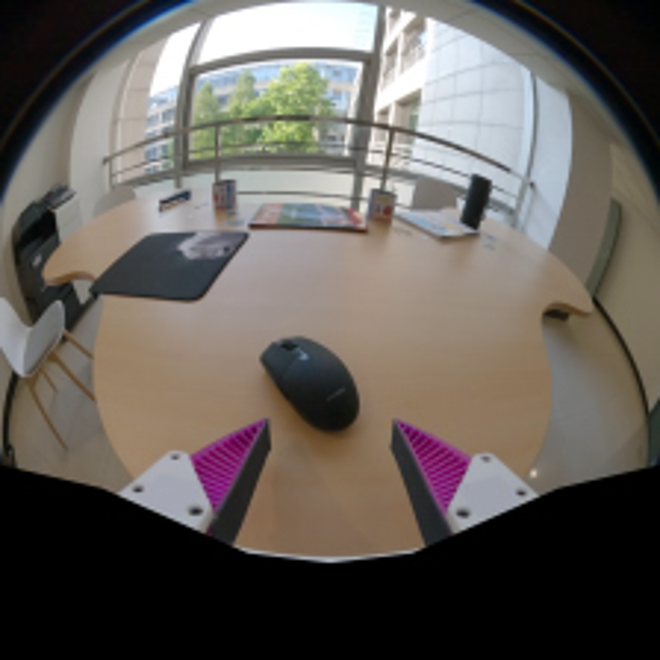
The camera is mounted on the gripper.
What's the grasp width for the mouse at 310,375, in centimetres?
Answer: 5.6 centimetres
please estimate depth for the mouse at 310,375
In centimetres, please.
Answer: 21.0 centimetres
